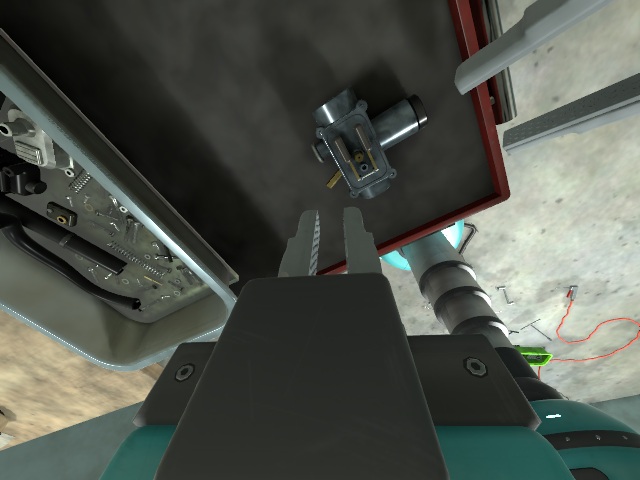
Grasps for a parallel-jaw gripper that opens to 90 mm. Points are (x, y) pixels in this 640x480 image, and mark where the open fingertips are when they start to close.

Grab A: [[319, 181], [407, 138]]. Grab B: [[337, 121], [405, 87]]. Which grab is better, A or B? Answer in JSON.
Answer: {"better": "A", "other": "finger_hits_object"}

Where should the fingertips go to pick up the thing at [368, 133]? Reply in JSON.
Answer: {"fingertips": [[326, 167], [387, 130]]}

